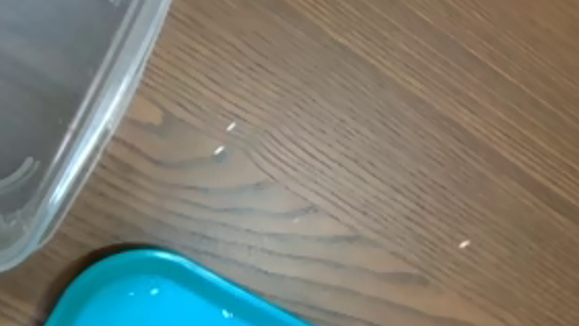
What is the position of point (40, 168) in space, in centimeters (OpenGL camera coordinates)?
(-12.8, -0.3, -34.1)

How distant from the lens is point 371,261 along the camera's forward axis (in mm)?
396

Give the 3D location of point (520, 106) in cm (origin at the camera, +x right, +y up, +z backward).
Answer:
(14.5, 3.5, -42.8)

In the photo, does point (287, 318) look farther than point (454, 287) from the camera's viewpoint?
No

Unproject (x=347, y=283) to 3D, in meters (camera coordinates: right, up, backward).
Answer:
(0.034, -0.071, -0.391)

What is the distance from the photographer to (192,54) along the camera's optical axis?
0.368 m

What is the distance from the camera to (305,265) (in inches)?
15.11

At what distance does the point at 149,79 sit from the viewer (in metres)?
0.360

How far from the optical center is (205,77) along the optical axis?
36.9cm

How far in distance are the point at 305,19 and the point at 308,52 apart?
0.019 meters

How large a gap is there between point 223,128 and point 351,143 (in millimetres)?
76

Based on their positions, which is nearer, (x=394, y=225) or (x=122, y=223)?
(x=122, y=223)

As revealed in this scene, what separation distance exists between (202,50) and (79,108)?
73 millimetres

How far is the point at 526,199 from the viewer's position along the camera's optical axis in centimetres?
42.8

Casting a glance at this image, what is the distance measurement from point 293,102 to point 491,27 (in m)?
0.137

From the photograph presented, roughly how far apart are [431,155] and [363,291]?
0.092 metres

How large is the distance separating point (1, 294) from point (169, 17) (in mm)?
170

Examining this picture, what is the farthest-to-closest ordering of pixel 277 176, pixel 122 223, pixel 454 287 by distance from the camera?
pixel 454 287
pixel 277 176
pixel 122 223

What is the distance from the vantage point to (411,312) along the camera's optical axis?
0.403m

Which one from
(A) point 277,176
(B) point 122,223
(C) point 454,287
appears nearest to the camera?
(B) point 122,223

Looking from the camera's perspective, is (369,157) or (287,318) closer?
(287,318)

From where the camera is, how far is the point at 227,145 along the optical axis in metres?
0.372

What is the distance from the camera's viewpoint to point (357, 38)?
39.7 cm
